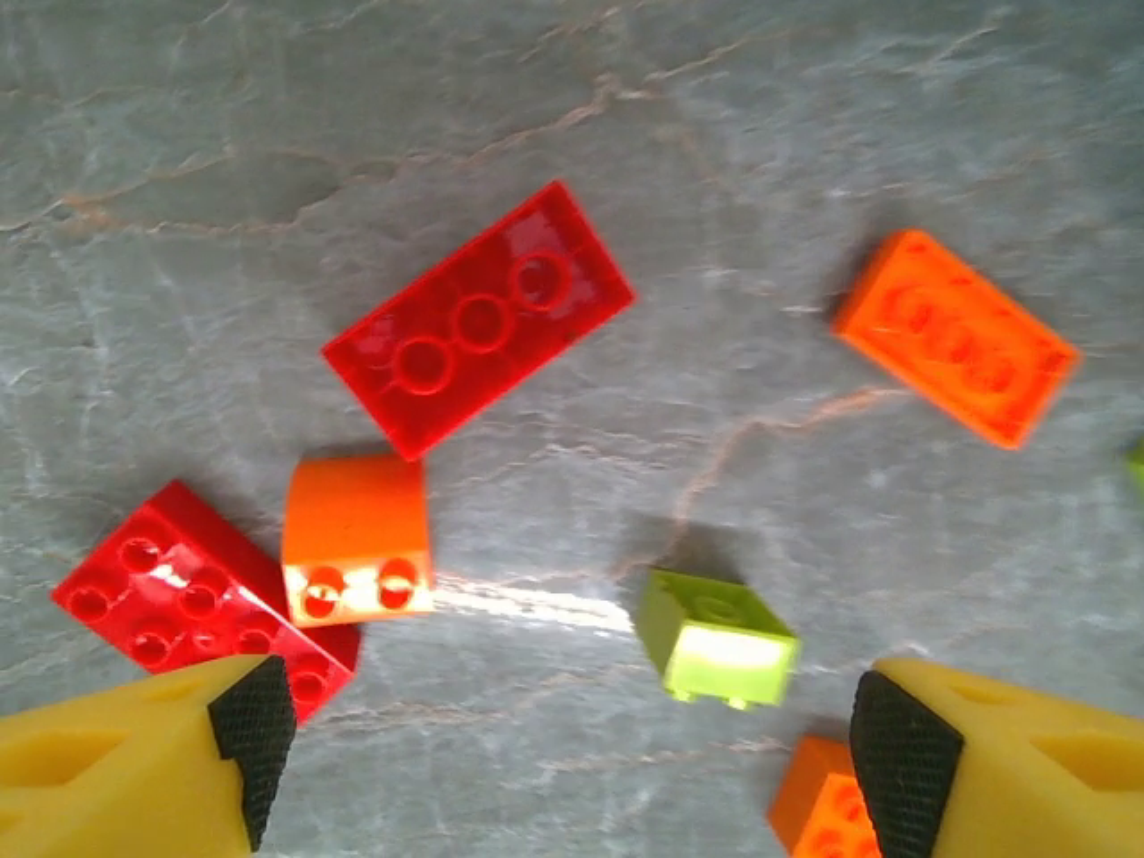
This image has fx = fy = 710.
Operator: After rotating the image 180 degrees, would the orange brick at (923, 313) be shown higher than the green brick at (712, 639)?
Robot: no
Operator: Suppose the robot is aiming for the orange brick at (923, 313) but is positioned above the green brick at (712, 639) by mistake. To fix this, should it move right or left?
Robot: right
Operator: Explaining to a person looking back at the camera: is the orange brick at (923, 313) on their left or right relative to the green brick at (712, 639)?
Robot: left
